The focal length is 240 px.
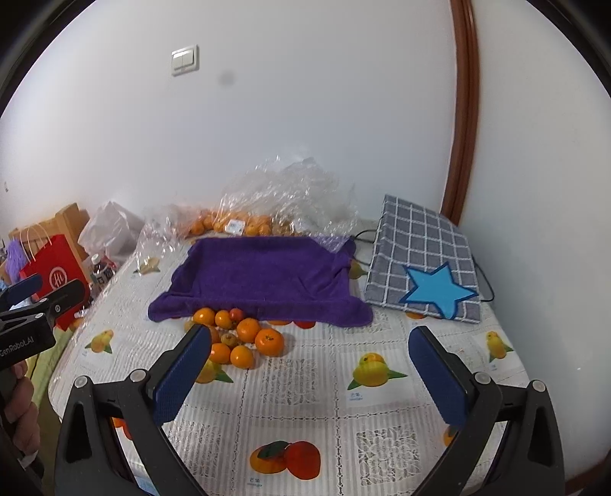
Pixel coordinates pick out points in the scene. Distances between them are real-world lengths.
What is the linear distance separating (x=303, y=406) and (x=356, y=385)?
0.078 meters

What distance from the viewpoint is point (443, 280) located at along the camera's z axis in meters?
0.424

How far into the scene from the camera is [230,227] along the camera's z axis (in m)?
0.606

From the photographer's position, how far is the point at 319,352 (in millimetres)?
334

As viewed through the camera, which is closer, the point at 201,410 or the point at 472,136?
the point at 201,410

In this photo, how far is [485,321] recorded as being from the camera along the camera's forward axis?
1.175ft

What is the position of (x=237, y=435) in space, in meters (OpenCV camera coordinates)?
(-0.090, 0.219, 0.222)

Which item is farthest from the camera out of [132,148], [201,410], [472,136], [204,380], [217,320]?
[132,148]

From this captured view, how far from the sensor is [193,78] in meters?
0.457

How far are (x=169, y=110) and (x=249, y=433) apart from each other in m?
0.796

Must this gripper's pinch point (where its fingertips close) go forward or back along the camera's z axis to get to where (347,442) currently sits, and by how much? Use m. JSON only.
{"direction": "forward", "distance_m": 0.090}

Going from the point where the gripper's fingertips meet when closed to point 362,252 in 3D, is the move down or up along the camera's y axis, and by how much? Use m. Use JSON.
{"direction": "up", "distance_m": 0.052}

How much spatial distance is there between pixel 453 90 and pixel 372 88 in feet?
0.870

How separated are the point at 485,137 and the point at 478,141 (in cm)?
3.7

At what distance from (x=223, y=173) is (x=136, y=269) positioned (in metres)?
0.370

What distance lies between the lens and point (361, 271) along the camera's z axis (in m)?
0.495

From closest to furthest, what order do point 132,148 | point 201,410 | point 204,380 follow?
1. point 201,410
2. point 204,380
3. point 132,148

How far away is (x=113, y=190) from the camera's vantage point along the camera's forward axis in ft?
2.068

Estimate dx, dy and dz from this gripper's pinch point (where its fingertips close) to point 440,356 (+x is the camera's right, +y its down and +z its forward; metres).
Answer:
(0.051, 0.002, -0.052)

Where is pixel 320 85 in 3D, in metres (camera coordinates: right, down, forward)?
(0.027, -0.459, 0.497)

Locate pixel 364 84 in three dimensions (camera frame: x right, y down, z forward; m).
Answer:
(0.147, -0.470, 0.491)

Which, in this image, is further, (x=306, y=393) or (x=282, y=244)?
(x=282, y=244)

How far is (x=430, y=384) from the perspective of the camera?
80 mm

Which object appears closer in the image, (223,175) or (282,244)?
(282,244)

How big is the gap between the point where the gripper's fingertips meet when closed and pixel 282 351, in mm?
234

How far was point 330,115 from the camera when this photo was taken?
547 millimetres

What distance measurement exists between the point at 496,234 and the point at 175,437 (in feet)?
2.512
